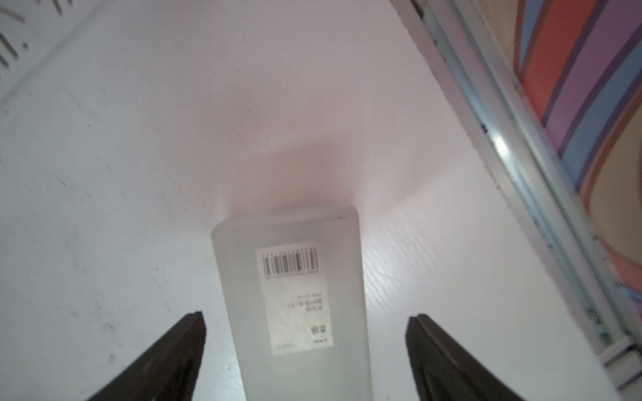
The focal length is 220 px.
<question>What is the depth gap between the gripper fingertips and the frosted box located at (288, 239), along the approach direction only?
A. 12.4 cm
B. 5.8 cm
C. 2.7 cm</question>
<answer>C. 2.7 cm</answer>
<question>How far vertically does the frosted box located at (288, 239) sit from the gripper's forward line, in the gripper's own frame?
A. up by 2.3 cm
B. down by 2.3 cm</question>
<answer>A. up by 2.3 cm</answer>
<question>Horizontally speaking, is the frosted box located at (288, 239) right of the tool tip?
A. No
B. Yes</question>
<answer>A. No</answer>
